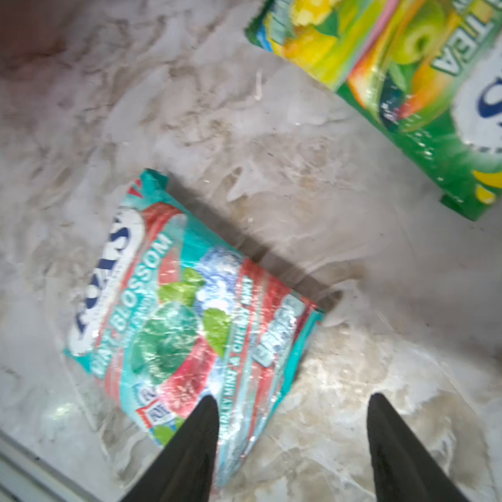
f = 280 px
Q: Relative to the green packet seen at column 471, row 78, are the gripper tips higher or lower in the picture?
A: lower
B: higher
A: A
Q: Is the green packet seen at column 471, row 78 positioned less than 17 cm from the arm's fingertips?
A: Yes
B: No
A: A
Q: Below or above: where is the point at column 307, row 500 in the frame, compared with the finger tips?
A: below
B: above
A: A
